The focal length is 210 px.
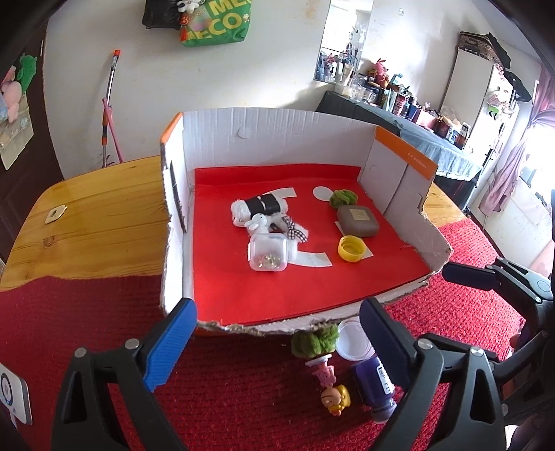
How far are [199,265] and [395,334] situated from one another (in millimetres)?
170

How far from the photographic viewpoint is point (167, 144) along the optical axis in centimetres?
13.2

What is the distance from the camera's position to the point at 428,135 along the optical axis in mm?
874

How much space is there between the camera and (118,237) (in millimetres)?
205

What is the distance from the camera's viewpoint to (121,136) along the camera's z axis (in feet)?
3.016

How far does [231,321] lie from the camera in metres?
0.156

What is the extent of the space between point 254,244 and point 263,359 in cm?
10.1

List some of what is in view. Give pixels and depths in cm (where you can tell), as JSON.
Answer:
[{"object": "clear plastic case", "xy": [268, 257]}, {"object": "cardboard box", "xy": [278, 135], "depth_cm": 25.8}, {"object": "black band", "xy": [260, 208]}, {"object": "green pompom", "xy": [342, 198], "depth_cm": 26.1}, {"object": "grey pouch", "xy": [358, 226], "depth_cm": 23.5}, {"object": "yellow cap", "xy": [352, 246], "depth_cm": 22.9}]

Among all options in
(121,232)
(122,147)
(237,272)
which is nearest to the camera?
(237,272)

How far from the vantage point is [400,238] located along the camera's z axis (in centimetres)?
25.4

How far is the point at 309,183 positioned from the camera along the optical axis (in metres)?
0.309

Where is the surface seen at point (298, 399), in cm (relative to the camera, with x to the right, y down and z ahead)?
(1.5, 11.9, 12.6)

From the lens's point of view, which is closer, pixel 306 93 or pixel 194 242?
pixel 194 242

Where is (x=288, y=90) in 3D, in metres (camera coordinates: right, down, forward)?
(0.062, -0.910, 1.058)

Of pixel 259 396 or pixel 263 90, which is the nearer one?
pixel 259 396

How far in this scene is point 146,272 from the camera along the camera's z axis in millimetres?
183

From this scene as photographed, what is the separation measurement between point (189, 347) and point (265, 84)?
131.0 centimetres

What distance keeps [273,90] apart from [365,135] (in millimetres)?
1070
